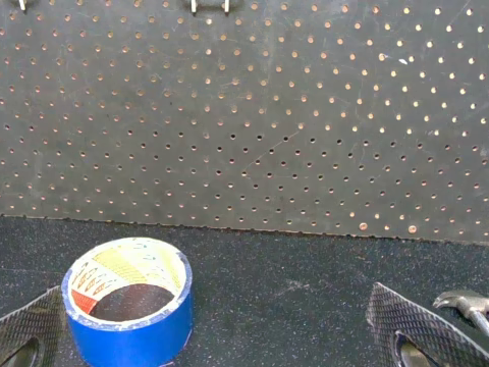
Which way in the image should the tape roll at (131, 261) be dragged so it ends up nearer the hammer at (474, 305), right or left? right
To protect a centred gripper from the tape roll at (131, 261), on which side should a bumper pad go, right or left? left
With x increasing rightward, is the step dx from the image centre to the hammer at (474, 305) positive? yes
